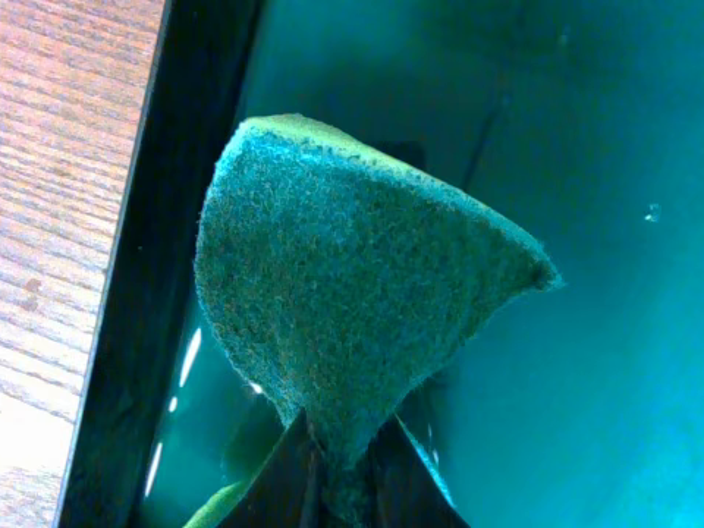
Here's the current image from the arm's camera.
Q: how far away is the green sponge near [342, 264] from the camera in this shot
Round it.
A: 8 cm.
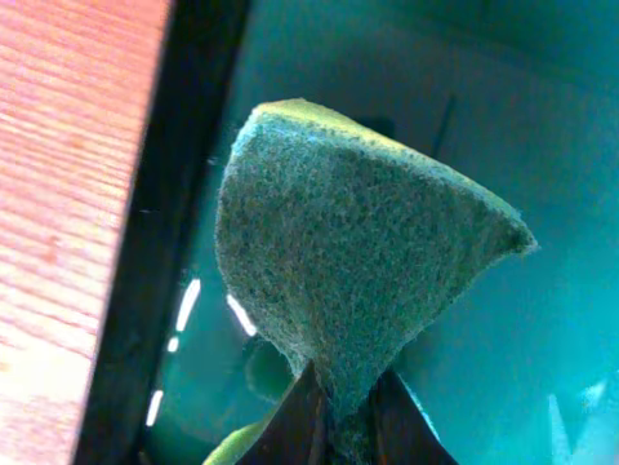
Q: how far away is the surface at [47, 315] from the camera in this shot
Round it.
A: 16 cm.
